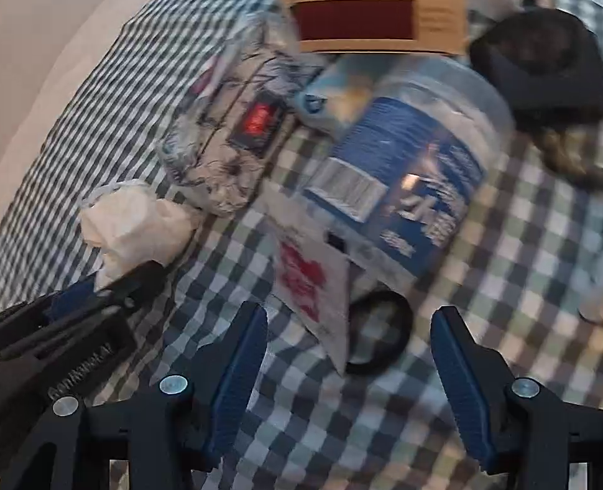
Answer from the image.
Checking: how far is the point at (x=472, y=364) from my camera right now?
8.4 centimeters
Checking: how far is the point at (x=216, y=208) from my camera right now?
19.4 centimeters
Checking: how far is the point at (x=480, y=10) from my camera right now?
18.2 centimeters
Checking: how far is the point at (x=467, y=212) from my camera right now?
14.0 centimeters
